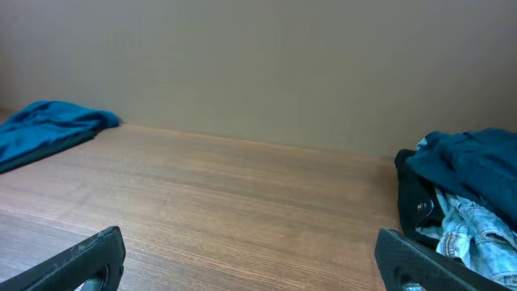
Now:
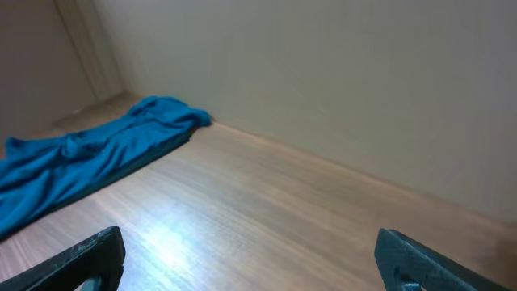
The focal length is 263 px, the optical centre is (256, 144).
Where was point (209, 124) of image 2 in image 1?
[117, 125]
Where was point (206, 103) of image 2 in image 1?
[113, 103]
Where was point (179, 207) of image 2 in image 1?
[87, 186]
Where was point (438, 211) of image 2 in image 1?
[336, 157]
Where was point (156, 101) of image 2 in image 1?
[49, 104]
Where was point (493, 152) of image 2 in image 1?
[360, 97]
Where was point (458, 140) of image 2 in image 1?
[337, 92]
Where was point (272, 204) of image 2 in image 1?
[195, 171]
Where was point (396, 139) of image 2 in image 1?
[294, 102]
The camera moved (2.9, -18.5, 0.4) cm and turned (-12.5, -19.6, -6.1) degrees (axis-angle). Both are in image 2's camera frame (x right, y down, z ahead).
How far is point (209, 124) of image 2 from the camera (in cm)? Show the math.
In image 1: (117, 125)
Lens distortion: small
Without the rotation = (117, 125) rotated by (12.5, 19.6, 6.1) degrees = (220, 61)
Disparity in y = 61 - 124 = -63 px
Pixels from centre = 61 - 144 = -83 px
Depth = (focal length * move down - pixels from centre * move ahead) / disparity = (263 * (-18.5) - (-83) * 0.4) / (-63) = (-4865.5 - (-33.2)) / (-63) = -4832.3 / (-63) = 76.7 cm
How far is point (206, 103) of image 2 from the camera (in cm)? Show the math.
In image 1: (113, 103)
Lens distortion: small
Without the rotation = (113, 103) rotated by (12.5, 19.6, 6.1) degrees = (217, 39)
Disparity in y = 39 - 103 = -64 px
Pixels from centre = 39 - 144 = -105 px
Depth = (focal length * move down - pixels from centre * move ahead) / disparity = (263 * (-18.5) - (-105) * 0.4) / (-64) = (-4865.5 - (-42)) / (-64) = -4823.5 / (-64) = 75.4 cm
